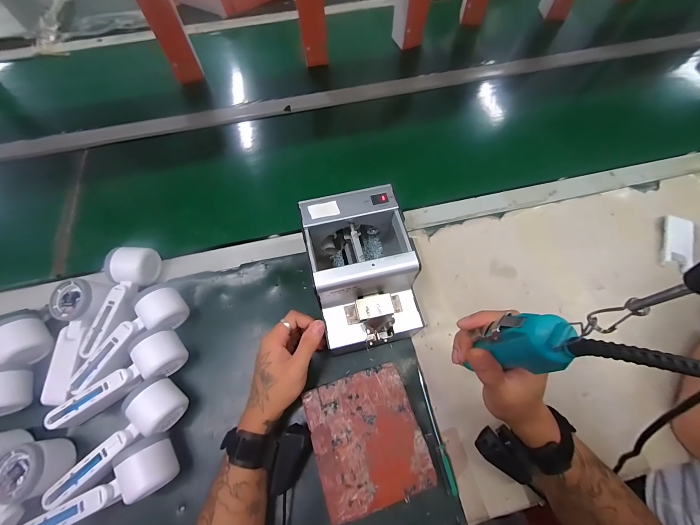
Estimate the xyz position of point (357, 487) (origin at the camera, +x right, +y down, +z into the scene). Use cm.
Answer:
(0.9, 25.9, 34.8)

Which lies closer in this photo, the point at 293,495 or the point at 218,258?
the point at 293,495

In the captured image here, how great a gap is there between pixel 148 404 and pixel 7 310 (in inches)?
19.91

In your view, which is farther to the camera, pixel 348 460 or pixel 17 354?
pixel 17 354

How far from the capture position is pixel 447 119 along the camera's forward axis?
1193mm

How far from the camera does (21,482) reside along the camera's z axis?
338mm

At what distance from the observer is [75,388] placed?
0.39 metres

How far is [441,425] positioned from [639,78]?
160.6 cm

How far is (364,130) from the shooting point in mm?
959

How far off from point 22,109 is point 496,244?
1267 millimetres

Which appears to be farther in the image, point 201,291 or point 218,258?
point 218,258

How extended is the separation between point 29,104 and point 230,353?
0.98 metres

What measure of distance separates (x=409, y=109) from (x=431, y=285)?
2.380 feet

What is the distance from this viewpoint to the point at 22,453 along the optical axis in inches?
13.68

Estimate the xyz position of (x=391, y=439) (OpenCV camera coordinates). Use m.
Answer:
(0.050, 0.215, 0.367)

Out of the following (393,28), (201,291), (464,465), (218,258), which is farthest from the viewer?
(393,28)

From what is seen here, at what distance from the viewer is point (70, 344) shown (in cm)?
41.4

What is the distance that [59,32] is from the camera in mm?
774

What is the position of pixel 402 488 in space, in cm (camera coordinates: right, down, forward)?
(6.1, 25.9, 34.7)

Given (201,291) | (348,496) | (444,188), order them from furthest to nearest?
(444,188) → (201,291) → (348,496)

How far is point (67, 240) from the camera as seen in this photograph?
53.8 cm

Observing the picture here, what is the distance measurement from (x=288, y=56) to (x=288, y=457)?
100.4 cm

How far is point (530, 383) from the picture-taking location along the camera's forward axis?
0.949ft
